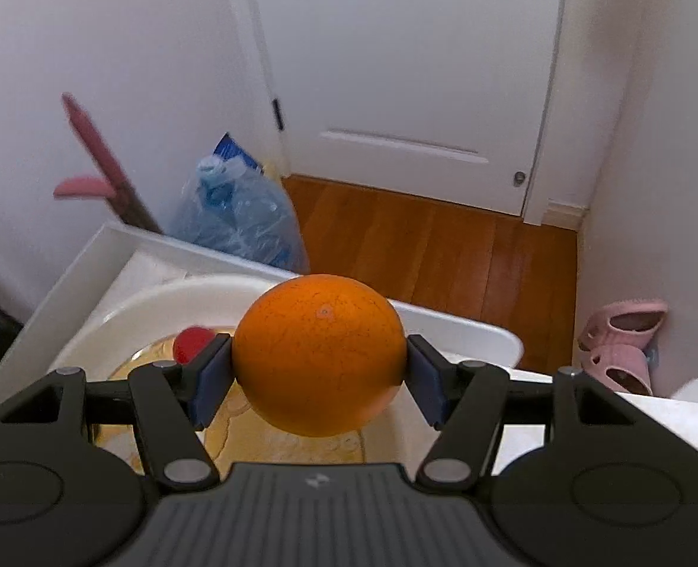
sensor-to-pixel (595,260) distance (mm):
984
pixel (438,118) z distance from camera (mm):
1078
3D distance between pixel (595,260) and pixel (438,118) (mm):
546
